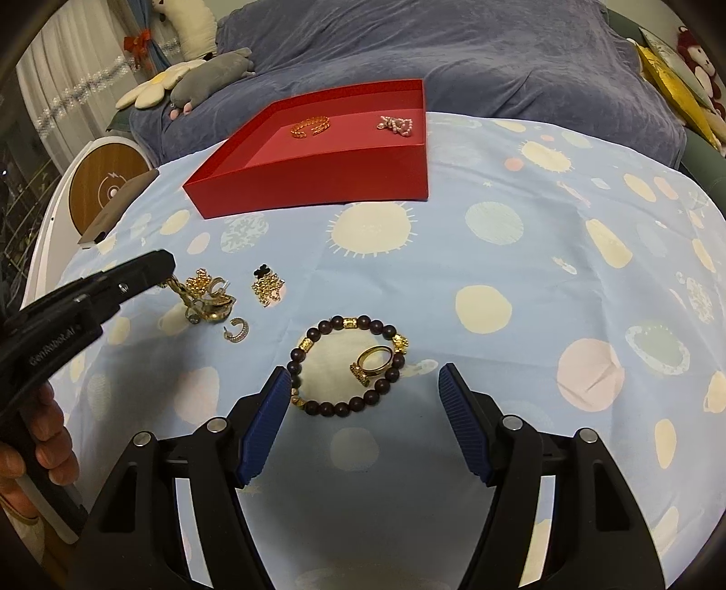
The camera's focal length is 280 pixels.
Say how far the surface at (518,320) is from the surface at (403,133).
Answer:
~24.6 centimetres
Which has the lower depth value, the surface at (176,163) or the surface at (521,440)?
Answer:
The surface at (521,440)
Say how far the surface at (521,440) is from the surface at (176,163).
Answer:
~65.2 centimetres
When you look at this photo, can you tell me which of the two, the surface at (327,385) or the surface at (493,233), is positioned farther away from the camera that took it?
Answer:
The surface at (493,233)
